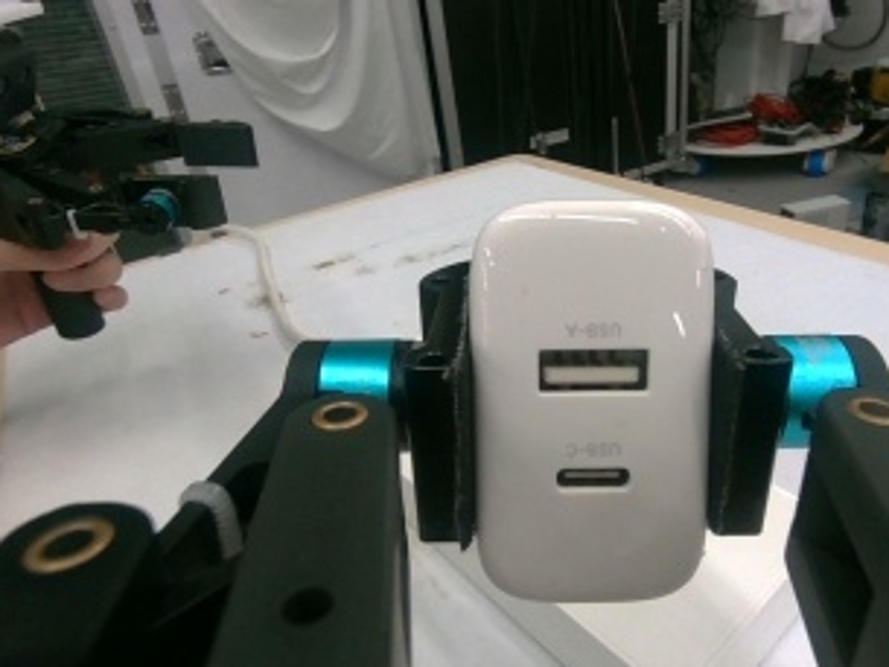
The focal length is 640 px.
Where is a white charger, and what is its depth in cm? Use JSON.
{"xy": [593, 269], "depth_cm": 9.3}
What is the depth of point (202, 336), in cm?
43.0
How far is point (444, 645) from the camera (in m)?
0.21
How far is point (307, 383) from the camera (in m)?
0.09
